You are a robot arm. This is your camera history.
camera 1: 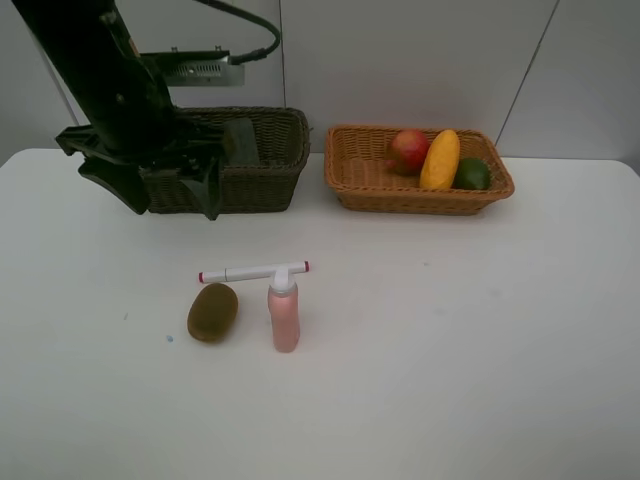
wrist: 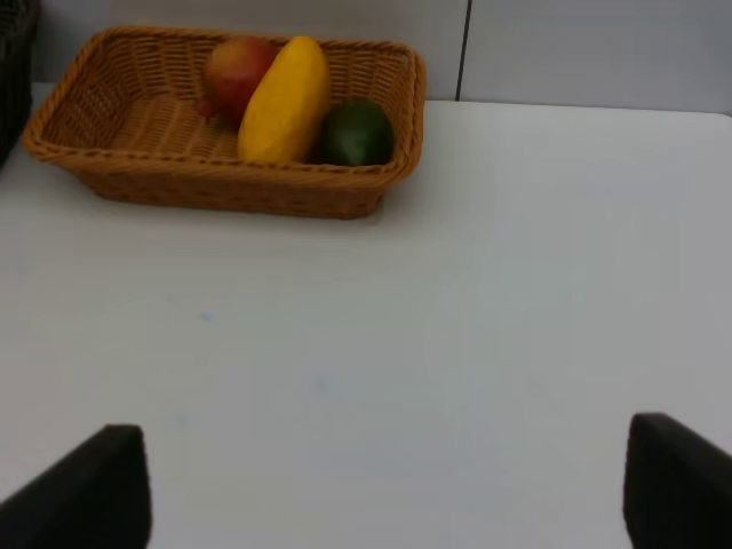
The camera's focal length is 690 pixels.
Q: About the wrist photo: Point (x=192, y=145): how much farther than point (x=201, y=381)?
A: 156 millimetres
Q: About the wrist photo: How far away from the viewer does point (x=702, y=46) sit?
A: 634 millimetres
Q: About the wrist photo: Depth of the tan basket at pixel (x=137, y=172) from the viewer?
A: 501 millimetres
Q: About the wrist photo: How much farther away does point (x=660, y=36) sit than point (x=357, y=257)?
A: 100 millimetres
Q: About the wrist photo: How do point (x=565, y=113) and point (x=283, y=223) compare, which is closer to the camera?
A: Point (x=283, y=223)
